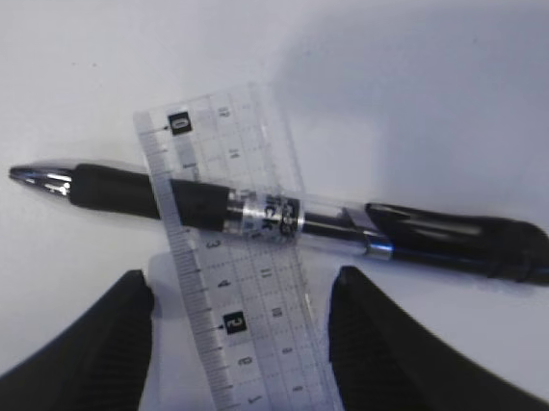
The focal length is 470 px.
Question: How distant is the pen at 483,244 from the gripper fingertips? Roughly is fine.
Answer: 0.06 meters.

